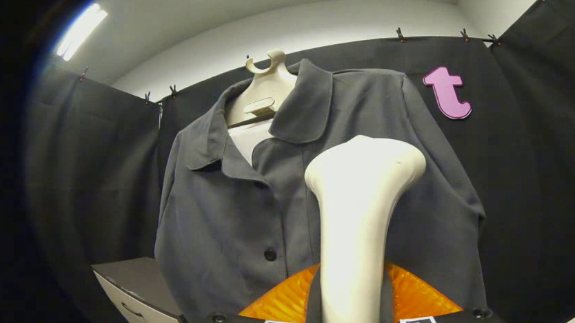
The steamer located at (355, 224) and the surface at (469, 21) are 237.4 cm apart.
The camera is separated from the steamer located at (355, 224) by 11.7 cm.
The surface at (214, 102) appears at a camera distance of 116.2 cm.
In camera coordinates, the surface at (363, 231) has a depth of 11.3 cm.
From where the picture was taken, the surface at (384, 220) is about 12.0 cm away.
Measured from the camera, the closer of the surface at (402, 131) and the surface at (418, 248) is the surface at (418, 248).
